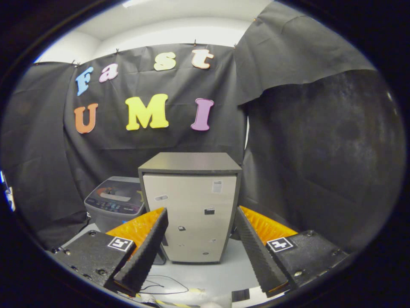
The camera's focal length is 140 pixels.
Question: Which lies at a shorter distance from the camera: the spot at pixel (x=281, y=126) or the spot at pixel (x=290, y=119)?
Answer: The spot at pixel (x=290, y=119)

Question: Tell me which of the washing machine near (x=115, y=199) and the black cloth wall near (x=312, y=150) sits nearer to the lens.
Answer: The black cloth wall

Question: The spot at pixel (x=109, y=164) or the small cabinet near (x=192, y=205): which one is farther away from the camera?
Answer: The spot at pixel (x=109, y=164)

Question: Camera distance of the spot at pixel (x=215, y=114)? Report lengths in cm. A rough figure will do.
Answer: 104 cm

